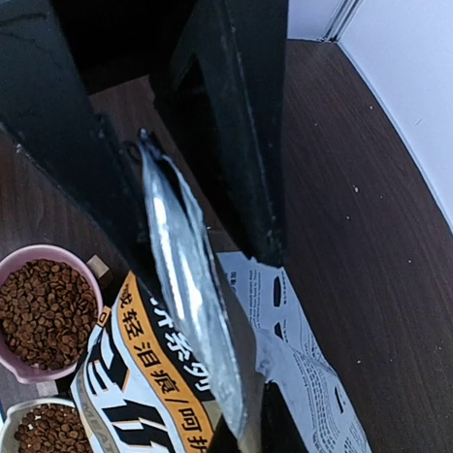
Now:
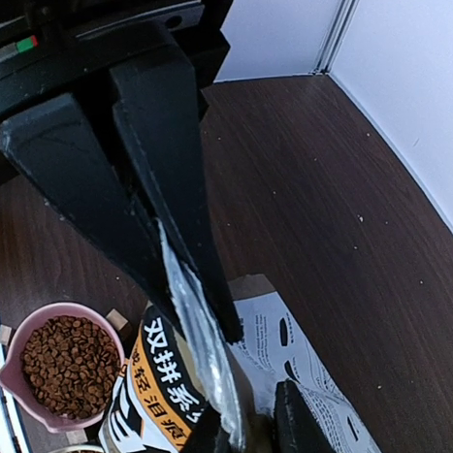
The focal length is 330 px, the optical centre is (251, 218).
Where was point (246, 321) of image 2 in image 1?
[239, 276]
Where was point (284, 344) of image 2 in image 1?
[277, 305]
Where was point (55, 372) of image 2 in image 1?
[29, 319]
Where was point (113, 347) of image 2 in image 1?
[92, 296]
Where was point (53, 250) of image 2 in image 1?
[38, 191]
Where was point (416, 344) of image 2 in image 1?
[399, 323]
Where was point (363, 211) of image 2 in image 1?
[359, 182]
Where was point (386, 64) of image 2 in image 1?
[398, 40]
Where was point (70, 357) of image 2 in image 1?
[46, 303]
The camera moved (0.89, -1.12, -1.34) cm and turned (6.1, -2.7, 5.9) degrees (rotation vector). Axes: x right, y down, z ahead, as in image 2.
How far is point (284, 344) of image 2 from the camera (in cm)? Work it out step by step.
Match in image 1: (277, 305)
Lens distortion: too large to triangulate
Depth by eye ≈ 18.9 cm
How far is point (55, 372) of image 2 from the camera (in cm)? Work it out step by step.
Match in image 1: (29, 319)
Lens distortion: too large to triangulate
Depth by eye ≈ 25.0 cm
